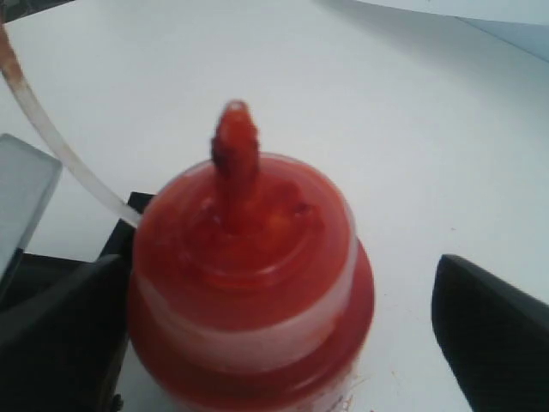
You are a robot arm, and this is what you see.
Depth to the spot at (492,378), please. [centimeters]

9.2 cm

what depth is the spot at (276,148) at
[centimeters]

37.9 cm

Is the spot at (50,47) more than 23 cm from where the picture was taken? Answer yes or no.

yes

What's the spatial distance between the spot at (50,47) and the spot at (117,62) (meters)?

0.125 m

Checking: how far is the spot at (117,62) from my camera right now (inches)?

20.6 in

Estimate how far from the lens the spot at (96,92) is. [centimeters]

48.2 cm

